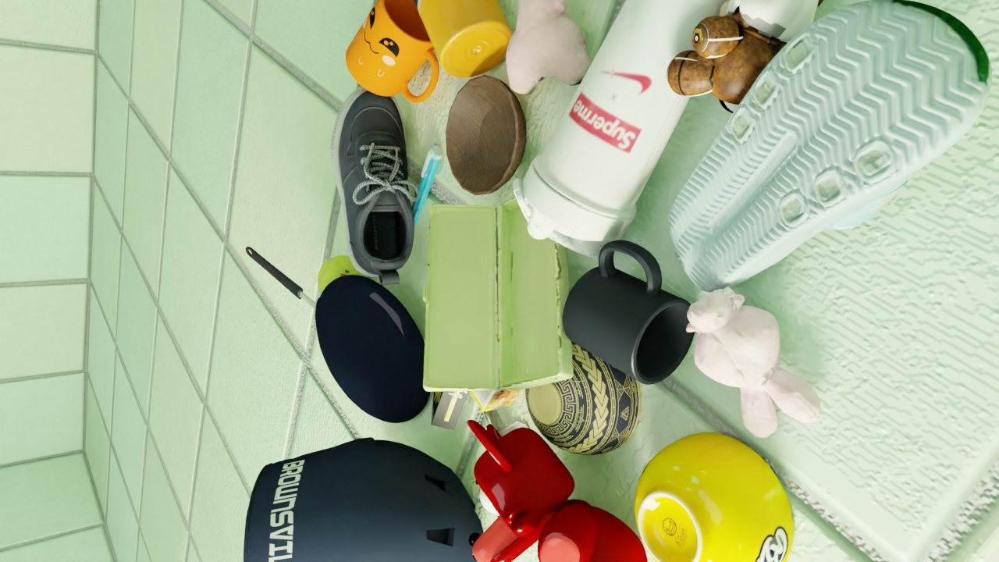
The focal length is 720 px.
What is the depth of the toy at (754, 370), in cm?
50.3
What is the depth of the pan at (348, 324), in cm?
92.6
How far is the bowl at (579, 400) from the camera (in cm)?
63.3
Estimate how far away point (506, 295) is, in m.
0.621
